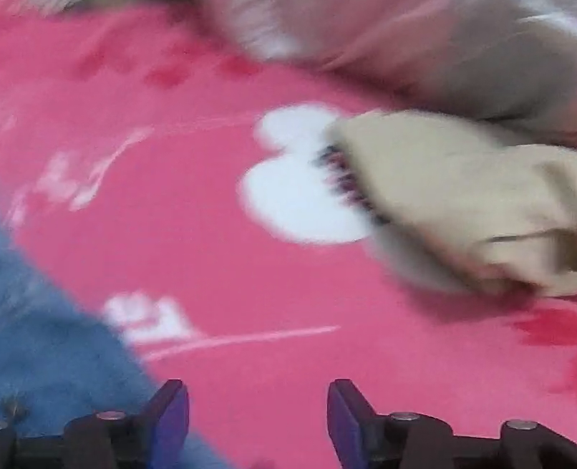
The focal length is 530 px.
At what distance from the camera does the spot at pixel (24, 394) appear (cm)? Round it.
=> 16 centimeters
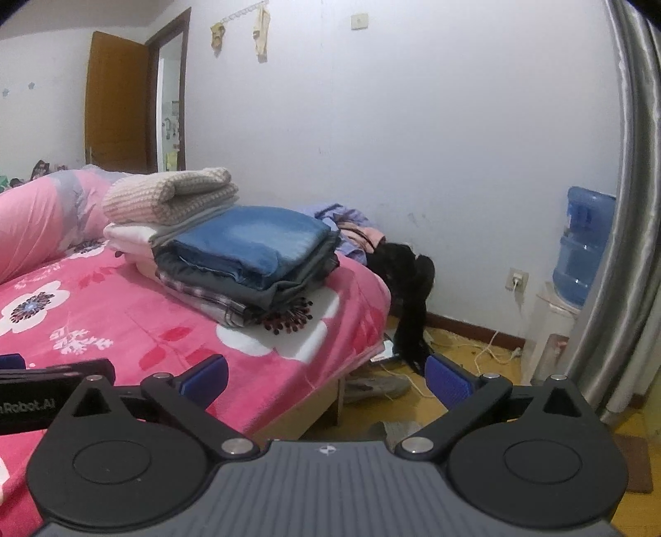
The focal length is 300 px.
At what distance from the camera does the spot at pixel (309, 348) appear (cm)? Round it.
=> 46 centimeters
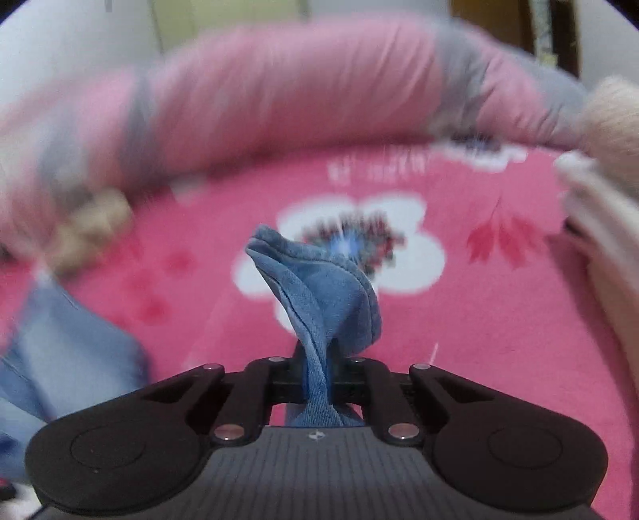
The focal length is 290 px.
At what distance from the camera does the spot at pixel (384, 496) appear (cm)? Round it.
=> 3 centimeters
